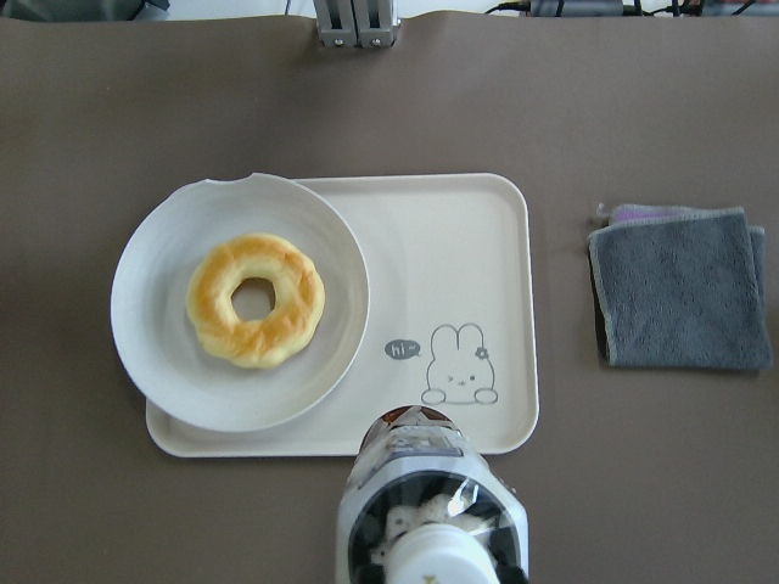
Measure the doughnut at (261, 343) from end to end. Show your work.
Physical span ≈ 10.2 cm
Edges: (196, 331), (315, 271)
Span in pixels = sqrt((315 - 196)^2 + (331 - 271)^2) = 133 px
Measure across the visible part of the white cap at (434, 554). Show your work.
Physical span ≈ 3.0 cm
Edges: (388, 554), (488, 554)
Span in pixels = 488 - 388 = 100 px
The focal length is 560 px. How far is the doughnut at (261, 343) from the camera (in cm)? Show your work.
Distance from the camera = focal length * physical span / span in pixels = 560 * 10.2 / 133 = 42.9 cm
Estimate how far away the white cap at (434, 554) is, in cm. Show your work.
Distance from the camera = focal length * physical span / span in pixels = 560 * 3.0 / 100 = 16.8 cm
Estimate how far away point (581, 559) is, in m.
0.424
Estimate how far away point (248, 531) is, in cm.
43.9
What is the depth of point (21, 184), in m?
0.498
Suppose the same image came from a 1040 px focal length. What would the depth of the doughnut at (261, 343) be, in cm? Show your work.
Distance from the camera = focal length * physical span / span in pixels = 1040 * 10.2 / 133 = 79.8 cm
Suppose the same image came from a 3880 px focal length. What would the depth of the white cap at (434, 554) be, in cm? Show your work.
Distance from the camera = focal length * physical span / span in pixels = 3880 * 3.0 / 100 = 116.4 cm
